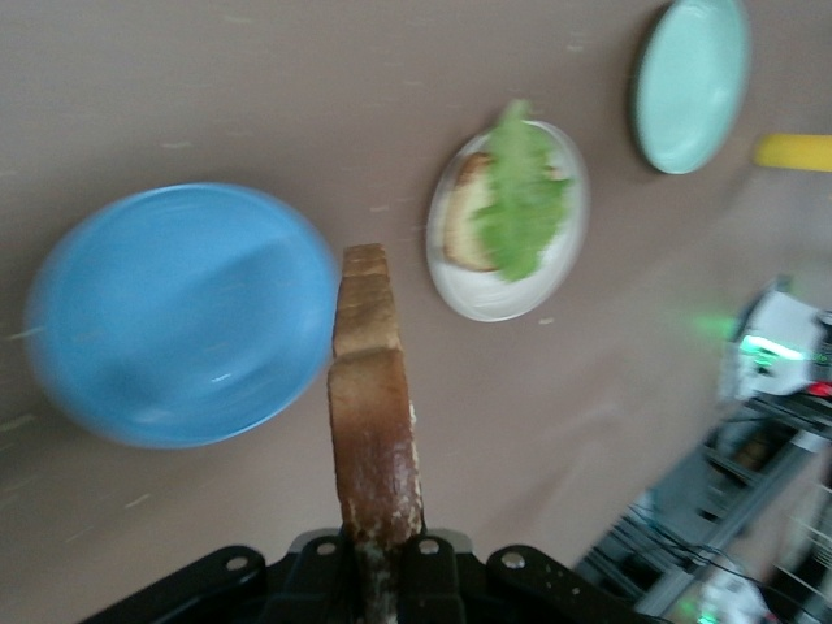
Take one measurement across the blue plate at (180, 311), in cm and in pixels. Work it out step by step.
Real span ≈ 19.6 cm
Edges: (182, 186), (182, 446)
Span in pixels = 446 - 186 = 260 px
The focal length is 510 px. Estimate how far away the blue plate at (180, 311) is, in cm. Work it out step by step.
Distance from the camera = focal length * real span / span in pixels = 510 * 19.6 / 260 = 38.4 cm
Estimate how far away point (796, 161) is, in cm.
72.4
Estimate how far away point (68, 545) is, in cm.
38.8
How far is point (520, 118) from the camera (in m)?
0.48
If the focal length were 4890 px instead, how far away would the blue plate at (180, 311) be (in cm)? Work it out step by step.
Distance from the camera = focal length * real span / span in pixels = 4890 * 19.6 / 260 = 368.6 cm
